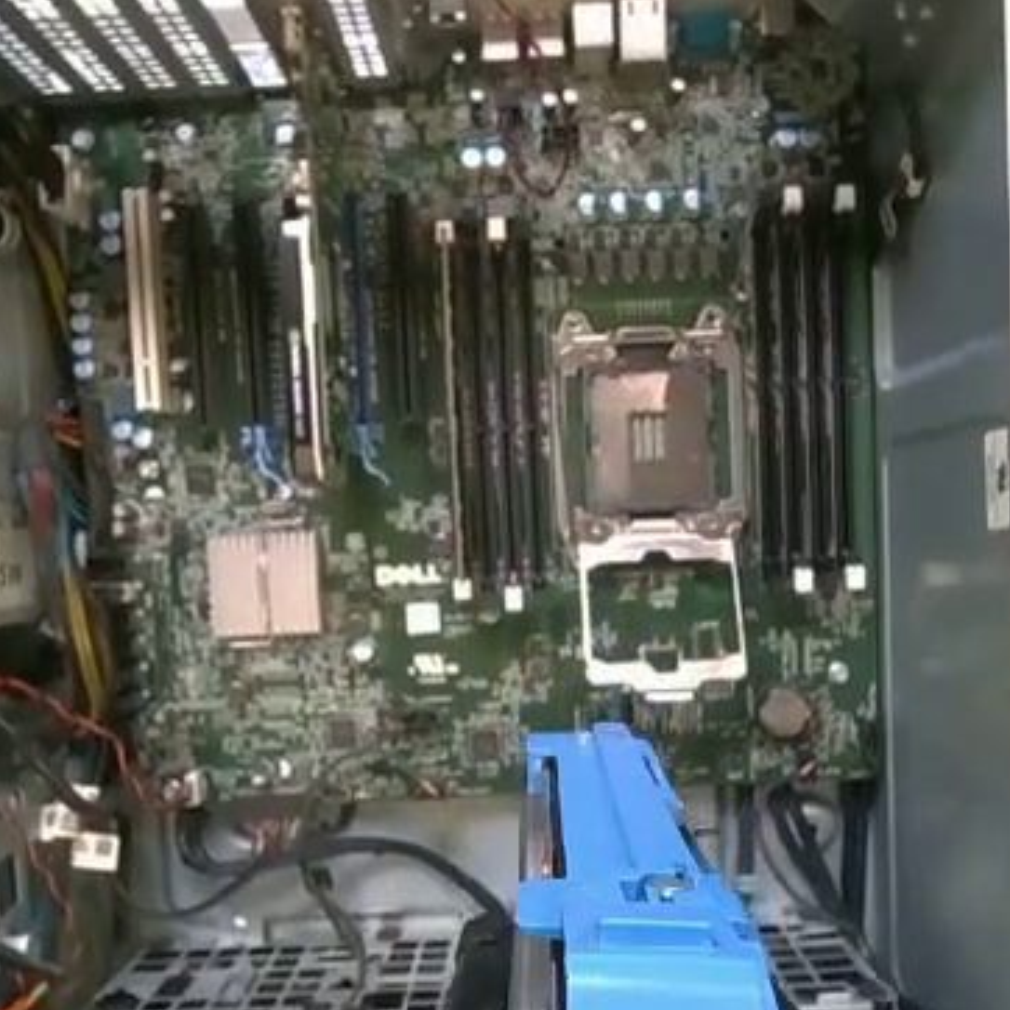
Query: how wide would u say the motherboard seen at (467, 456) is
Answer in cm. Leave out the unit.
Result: 31.3
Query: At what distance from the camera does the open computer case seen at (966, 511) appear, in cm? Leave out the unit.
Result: 36.2
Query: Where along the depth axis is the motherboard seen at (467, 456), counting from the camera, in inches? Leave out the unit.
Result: 17.5
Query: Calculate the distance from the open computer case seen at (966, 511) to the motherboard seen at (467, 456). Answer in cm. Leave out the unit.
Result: 19.0
